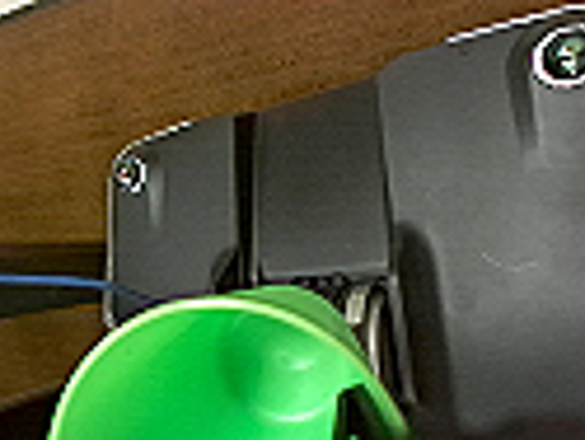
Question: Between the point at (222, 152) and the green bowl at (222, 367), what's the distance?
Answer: Roughly 40.7 centimetres in a straight line.

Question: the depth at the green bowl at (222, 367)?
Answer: It's 17.8 centimetres away.

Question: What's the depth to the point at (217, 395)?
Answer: The point at (217, 395) sits about 17.5 centimetres away.

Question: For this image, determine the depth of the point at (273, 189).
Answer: Its depth is about 54.6 centimetres.

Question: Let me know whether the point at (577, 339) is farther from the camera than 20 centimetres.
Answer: yep

